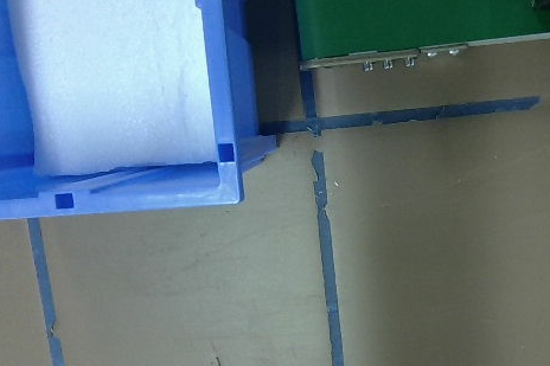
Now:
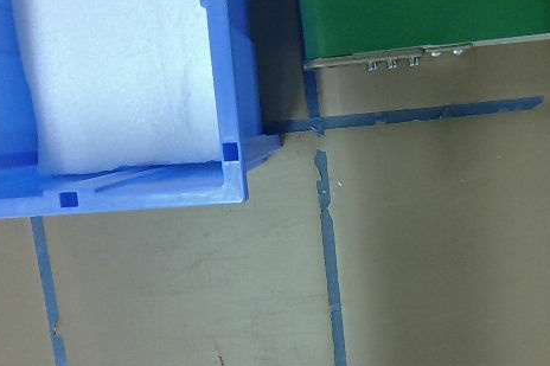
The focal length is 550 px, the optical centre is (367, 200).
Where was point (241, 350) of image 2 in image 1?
[238, 350]
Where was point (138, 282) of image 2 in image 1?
[135, 283]
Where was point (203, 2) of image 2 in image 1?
[198, 3]
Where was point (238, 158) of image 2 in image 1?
[234, 158]
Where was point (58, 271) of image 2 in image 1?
[55, 273]
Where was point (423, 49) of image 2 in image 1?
[419, 49]
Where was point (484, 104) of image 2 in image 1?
[480, 104]
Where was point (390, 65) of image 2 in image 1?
[386, 66]
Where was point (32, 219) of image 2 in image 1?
[29, 221]
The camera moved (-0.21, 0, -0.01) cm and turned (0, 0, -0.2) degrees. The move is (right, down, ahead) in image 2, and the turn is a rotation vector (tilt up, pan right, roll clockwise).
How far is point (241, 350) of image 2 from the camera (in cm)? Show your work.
In image 1: (238, 350)
Lens distortion: small
With the camera's turn undone = (238, 350) rotated by (0, 0, 0.2) degrees = (237, 350)
Shift in x = 237 - 241 = -4 px, too small to triangulate
Depth ≈ 47.3 cm
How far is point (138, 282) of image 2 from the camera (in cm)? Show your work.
In image 1: (135, 283)
Lens distortion: small
With the camera's turn undone = (135, 283) rotated by (0, 0, 0.2) degrees = (135, 282)
Shift in x = 135 - 138 = -3 px, too small to triangulate
Depth ≈ 46.3 cm
